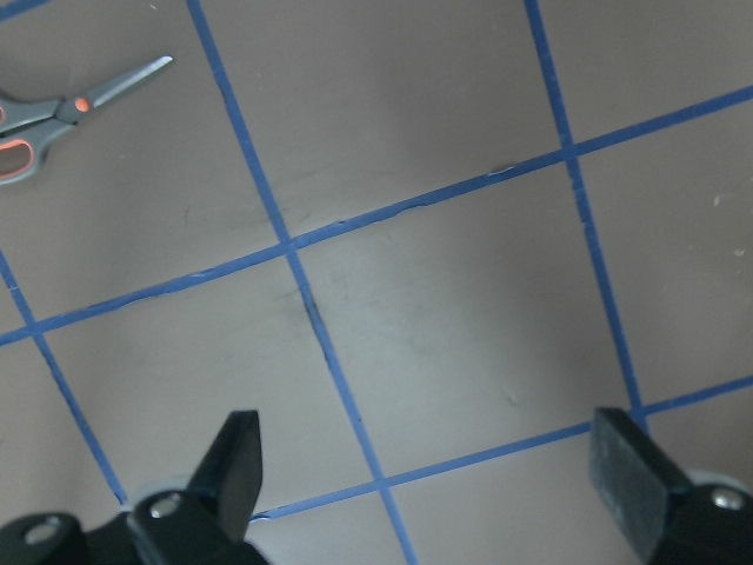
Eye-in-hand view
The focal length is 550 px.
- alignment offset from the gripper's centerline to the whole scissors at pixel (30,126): 30 centimeters to the left; 10 centimeters up
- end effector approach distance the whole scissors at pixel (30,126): 29 centimeters
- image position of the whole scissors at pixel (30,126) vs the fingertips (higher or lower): higher
